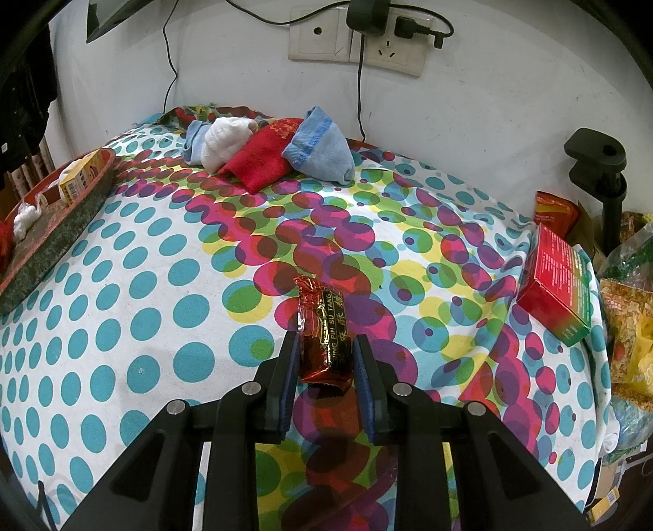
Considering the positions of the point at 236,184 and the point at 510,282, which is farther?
the point at 236,184

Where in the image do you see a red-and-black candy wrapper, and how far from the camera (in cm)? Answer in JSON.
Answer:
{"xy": [324, 339], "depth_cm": 11.0}

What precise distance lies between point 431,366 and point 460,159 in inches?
10.05

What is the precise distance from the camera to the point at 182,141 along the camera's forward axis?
30.6 centimetres

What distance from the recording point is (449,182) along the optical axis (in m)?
0.262

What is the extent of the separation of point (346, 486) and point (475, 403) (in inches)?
2.46

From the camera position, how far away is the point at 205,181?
0.232 m

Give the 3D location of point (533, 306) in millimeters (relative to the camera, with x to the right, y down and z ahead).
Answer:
(163, 24, 147)

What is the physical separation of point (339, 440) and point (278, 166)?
0.731ft

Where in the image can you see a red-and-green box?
(557, 281)

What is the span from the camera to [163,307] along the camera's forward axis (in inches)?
5.34

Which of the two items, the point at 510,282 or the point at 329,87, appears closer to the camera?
the point at 510,282

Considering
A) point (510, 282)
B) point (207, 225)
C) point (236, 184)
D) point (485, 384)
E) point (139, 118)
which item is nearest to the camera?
point (485, 384)

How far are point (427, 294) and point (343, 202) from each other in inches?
4.34

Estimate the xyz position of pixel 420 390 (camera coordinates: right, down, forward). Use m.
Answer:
(0.032, 0.039, 0.075)

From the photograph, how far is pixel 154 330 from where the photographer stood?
0.410ft

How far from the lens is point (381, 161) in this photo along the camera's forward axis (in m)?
0.277

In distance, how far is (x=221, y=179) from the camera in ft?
0.768

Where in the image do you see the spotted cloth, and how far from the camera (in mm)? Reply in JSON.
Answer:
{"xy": [163, 286], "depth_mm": 146}

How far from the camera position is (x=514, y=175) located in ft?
0.746
